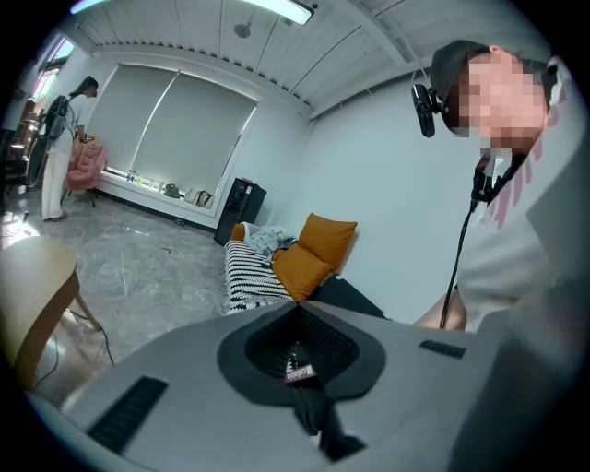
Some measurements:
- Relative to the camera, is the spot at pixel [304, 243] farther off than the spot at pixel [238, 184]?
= no
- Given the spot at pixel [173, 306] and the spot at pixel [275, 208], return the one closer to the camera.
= spot at pixel [173, 306]
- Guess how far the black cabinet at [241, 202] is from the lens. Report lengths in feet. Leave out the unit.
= 6.1
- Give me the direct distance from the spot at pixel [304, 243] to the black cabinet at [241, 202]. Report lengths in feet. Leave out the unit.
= 3.9
